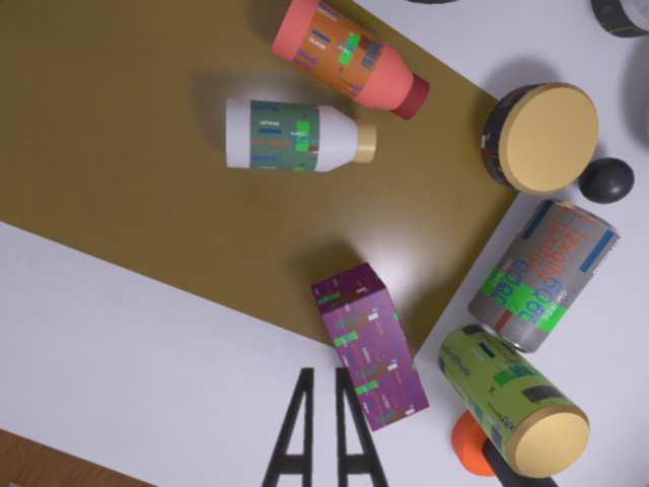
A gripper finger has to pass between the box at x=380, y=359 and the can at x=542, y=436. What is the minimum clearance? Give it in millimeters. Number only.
30
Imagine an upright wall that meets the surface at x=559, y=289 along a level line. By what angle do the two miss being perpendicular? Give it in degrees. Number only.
10
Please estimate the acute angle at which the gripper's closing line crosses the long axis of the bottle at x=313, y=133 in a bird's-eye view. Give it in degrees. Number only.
4
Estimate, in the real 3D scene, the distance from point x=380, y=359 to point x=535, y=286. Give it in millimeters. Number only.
136
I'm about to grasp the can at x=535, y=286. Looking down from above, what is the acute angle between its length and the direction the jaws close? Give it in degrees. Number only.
59
